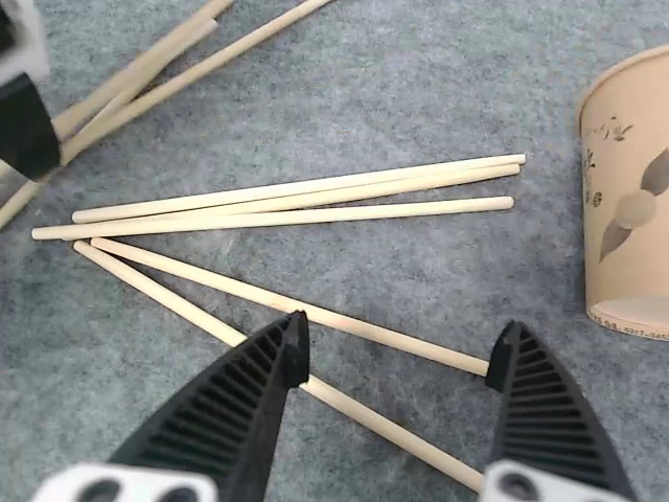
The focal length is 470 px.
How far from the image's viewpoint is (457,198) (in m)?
0.201

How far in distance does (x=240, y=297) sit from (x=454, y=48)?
0.162 metres

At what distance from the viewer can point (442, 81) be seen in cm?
22.8

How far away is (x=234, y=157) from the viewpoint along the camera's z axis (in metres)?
0.209

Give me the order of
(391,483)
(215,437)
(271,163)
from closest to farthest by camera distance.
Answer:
(215,437) < (391,483) < (271,163)

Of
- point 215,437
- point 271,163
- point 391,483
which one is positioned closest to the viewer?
point 215,437

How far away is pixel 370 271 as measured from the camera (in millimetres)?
186

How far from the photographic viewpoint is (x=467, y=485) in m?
0.153

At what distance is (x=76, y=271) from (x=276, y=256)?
7.8 cm

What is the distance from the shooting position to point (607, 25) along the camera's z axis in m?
0.248

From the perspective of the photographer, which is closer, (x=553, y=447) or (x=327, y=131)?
(x=553, y=447)

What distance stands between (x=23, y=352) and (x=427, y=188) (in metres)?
0.168

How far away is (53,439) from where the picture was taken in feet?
0.529

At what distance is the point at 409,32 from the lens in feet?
0.793

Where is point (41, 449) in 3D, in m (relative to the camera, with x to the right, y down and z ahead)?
(-0.097, 0.068, 0.160)

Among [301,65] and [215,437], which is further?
[301,65]

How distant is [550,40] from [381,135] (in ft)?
0.352

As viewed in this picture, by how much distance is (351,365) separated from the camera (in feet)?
0.558

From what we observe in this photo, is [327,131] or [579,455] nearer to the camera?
[579,455]

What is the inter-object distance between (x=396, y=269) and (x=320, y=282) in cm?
3.0

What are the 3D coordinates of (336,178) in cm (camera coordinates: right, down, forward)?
(0.3, -2.9, 19.8)

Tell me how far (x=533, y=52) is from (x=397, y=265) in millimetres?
138

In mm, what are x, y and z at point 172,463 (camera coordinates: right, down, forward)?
(-25, 35, 76)
